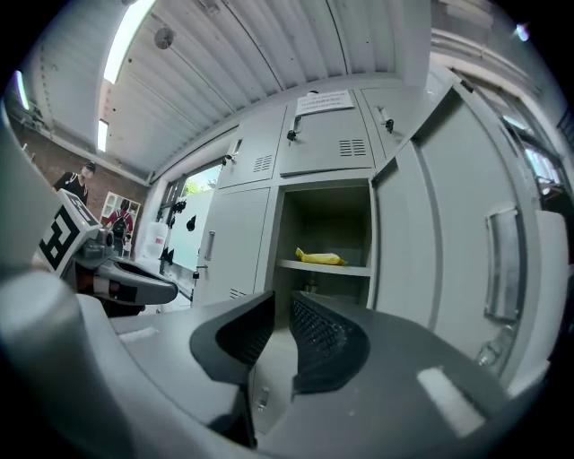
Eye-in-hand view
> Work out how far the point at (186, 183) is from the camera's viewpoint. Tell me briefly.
Roughly 2.48 m from the viewpoint.
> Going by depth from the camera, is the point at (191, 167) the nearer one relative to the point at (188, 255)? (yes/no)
no
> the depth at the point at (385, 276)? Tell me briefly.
Roughly 0.21 m from the viewpoint.
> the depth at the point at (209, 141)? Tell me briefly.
Roughly 1.75 m.
